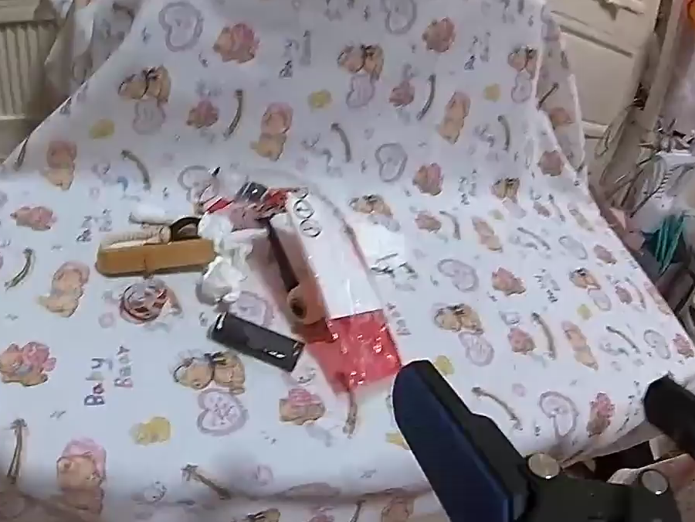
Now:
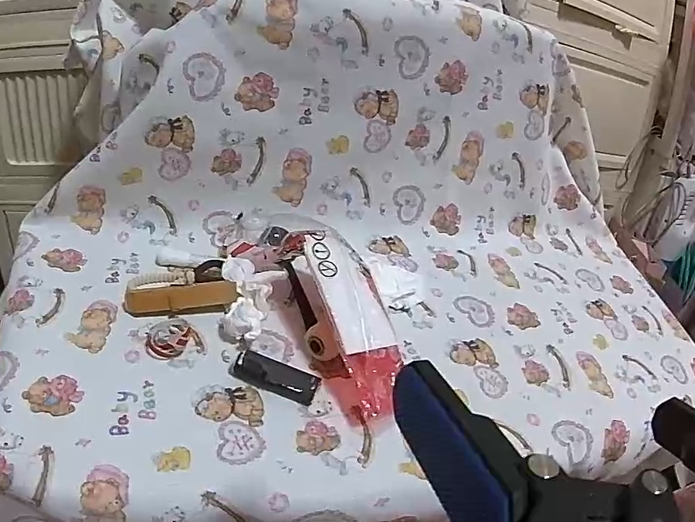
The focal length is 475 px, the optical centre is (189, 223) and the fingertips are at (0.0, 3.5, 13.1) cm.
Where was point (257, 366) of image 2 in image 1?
[238, 330]
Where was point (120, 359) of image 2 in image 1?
[93, 324]
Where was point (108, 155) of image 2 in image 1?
[79, 107]
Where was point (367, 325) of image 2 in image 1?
[351, 288]
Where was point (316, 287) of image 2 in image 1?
[298, 247]
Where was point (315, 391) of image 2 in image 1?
[298, 357]
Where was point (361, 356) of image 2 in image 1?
[346, 321]
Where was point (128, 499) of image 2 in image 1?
[106, 475]
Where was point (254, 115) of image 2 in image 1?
[233, 67]
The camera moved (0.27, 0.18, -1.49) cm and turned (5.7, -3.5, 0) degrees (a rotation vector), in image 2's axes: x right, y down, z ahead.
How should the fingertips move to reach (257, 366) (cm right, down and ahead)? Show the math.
Same point in image 1: (238, 330)
Lens distortion: too large to triangulate
Estimated depth ≈ 25.4 cm
Right of the camera ≈ 3.8 cm
Down from the camera ≈ 8.0 cm
From the fingertips = (right, down, depth) - fingertips = (3.8, 8.0, 25.4) - (0.0, 3.5, 13.1) = (3.8, 4.5, 12.3) cm
If I closed now, would that point be between the fingertips? no
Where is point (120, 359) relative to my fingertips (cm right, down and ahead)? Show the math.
Same point in image 1: (93, 324)
Lens distortion: too large to triangulate
Estimated depth ≈ 27.4 cm
Right of the camera ≈ -4.2 cm
Down from the camera ≈ 8.1 cm
From the fingertips = (right, down, depth) - fingertips = (-4.2, 8.1, 27.4) - (0.0, 3.5, 13.1) = (-4.2, 4.6, 14.3) cm
If I closed now, would that point be between the fingertips? no
